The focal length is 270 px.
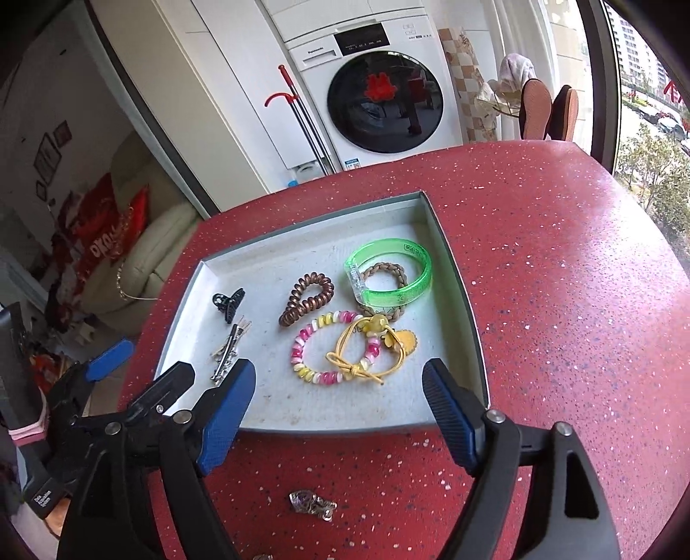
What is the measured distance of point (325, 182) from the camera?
1.344 ft

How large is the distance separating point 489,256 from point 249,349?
24.2cm

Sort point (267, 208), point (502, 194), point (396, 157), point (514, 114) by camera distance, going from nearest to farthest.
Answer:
point (502, 194), point (267, 208), point (514, 114), point (396, 157)

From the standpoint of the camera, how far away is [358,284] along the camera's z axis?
21.5cm

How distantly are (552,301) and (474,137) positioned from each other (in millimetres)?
1238

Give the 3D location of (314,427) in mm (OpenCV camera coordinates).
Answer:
(-17, 97, 176)

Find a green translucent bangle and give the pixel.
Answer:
(388,276)

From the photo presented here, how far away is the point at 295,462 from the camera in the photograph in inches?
6.56

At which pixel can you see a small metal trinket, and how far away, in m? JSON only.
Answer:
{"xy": [313, 504], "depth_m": 0.137}

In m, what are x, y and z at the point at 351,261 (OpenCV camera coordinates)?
(0.012, -0.029, 0.235)

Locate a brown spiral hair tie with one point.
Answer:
[306, 297]

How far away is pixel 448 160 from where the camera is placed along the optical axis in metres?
0.33

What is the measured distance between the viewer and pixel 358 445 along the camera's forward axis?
0.16m

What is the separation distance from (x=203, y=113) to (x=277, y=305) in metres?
0.91

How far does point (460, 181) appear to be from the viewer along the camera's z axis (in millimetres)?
291

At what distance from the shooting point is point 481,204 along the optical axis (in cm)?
25.5

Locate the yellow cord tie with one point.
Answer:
(355, 370)

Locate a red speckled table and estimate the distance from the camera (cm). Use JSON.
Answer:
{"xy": [561, 302], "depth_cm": 15.9}

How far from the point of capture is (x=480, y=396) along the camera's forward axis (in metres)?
0.13

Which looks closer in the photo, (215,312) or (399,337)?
(399,337)

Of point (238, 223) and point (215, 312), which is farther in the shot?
point (238, 223)

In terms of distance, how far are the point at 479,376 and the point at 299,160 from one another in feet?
4.28
